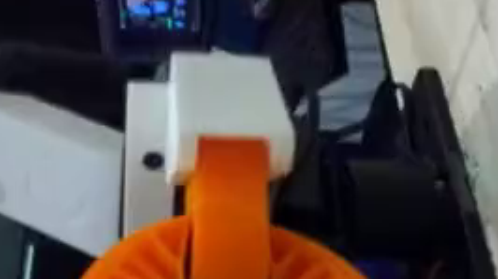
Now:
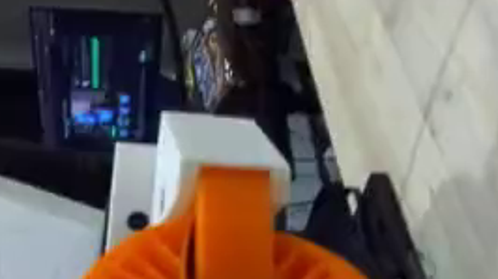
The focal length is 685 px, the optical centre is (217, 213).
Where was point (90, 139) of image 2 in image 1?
[147, 31]
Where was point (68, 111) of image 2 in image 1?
[123, 2]
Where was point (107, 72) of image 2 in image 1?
out of view
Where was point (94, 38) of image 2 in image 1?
out of view
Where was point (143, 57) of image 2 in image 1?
out of view
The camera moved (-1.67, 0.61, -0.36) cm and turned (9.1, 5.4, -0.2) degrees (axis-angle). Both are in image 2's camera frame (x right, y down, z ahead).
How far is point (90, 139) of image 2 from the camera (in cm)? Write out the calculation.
Match in image 1: (147, 31)
Lens distortion: small
Without the rotation = (147, 31) rotated by (-9.1, -5.4, 0.2) degrees = (84, 142)
Parallax in x = 84 − 90 = -6 px, too small to triangulate
Depth by eye ≈ 214.3 cm
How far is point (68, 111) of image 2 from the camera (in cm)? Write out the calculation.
Match in image 1: (123, 2)
Lens distortion: small
Without the rotation = (123, 2) rotated by (-9.1, -5.4, 0.2) degrees = (61, 114)
Parallax in x = 61 − 68 = -7 px, too small to triangulate
Depth by eye ≈ 209.0 cm
